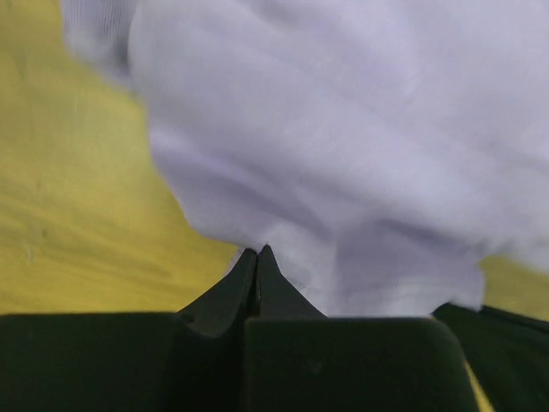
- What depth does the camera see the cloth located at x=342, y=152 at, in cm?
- Approximately 18.3 cm.
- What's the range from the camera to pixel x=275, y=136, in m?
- Looks like 0.176 m.
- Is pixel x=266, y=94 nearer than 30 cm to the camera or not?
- yes
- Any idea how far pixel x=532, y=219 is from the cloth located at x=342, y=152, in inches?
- Close to 5.4 in.
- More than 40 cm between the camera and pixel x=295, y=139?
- no
